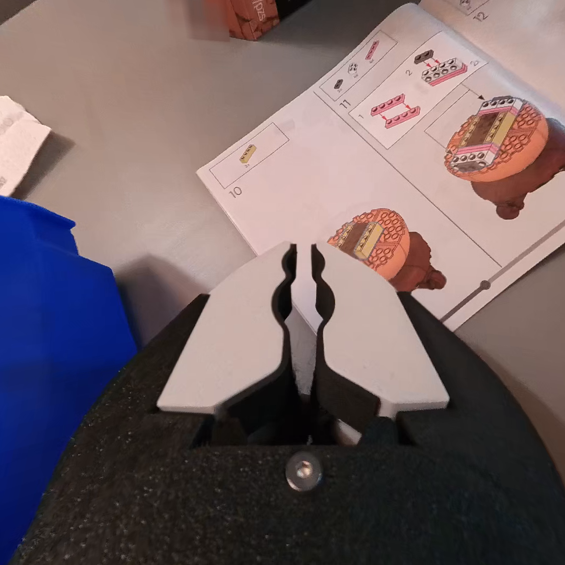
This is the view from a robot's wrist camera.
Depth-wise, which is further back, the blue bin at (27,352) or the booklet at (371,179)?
the booklet
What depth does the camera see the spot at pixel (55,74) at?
about 25.1 centimetres
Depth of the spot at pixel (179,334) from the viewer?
about 8.5 centimetres
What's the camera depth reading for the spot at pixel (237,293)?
about 9.7 centimetres
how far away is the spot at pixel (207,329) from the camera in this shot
about 8.6 centimetres
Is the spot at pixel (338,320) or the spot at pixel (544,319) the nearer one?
the spot at pixel (338,320)
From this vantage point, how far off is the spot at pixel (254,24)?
about 20.5 centimetres
